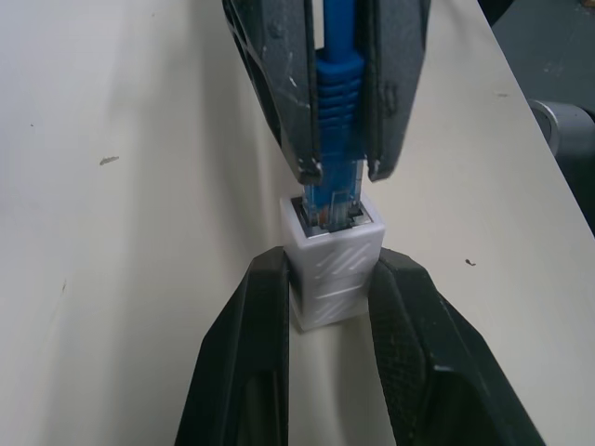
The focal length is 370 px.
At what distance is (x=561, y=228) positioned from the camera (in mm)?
120

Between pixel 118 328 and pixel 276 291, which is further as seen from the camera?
pixel 118 328

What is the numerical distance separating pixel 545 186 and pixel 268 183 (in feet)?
0.322

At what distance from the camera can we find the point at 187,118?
0.134m

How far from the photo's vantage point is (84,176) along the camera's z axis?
120mm

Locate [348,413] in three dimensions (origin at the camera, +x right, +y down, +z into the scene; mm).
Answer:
(12, 46, 88)

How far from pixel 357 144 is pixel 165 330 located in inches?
2.77

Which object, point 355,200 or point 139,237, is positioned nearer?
point 355,200

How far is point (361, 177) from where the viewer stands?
0.240ft

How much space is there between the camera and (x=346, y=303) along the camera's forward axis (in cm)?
9.3

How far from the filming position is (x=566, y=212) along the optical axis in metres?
0.124

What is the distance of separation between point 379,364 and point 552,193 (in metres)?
0.095

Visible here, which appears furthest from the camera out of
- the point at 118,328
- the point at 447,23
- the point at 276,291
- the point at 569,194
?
the point at 447,23

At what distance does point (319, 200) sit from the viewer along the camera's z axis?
75 millimetres

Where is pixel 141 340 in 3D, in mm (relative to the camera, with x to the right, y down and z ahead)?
(-41, 31, 96)

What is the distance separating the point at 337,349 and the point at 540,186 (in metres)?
0.095

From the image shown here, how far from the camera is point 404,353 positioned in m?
0.066

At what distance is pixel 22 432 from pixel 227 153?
0.308 ft

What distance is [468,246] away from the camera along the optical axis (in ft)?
0.370

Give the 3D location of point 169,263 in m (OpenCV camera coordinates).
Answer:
(-0.037, 0.011, 0.107)

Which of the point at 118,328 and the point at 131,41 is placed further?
the point at 131,41

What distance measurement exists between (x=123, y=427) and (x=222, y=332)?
45 millimetres

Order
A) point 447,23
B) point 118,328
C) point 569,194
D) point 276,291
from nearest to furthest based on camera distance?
point 276,291 < point 118,328 < point 569,194 < point 447,23
